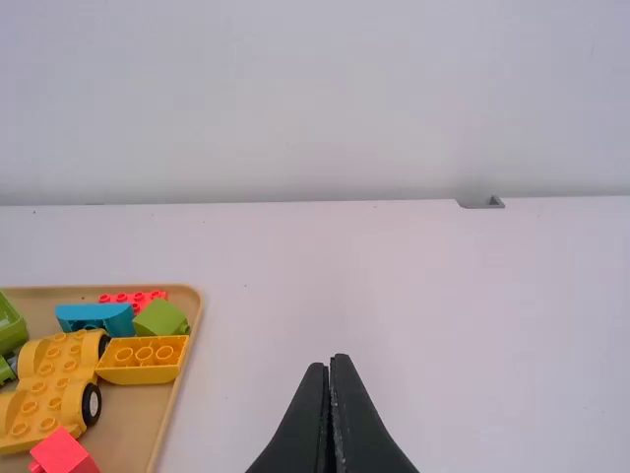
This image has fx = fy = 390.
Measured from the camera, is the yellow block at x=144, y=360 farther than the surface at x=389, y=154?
no
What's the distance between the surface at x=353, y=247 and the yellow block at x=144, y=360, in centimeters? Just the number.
25.9
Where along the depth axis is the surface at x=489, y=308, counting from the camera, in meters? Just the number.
0.379
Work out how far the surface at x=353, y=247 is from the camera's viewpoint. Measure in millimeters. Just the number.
466
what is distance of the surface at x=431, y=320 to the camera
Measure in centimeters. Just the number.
36.6
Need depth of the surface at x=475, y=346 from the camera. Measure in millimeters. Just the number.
340
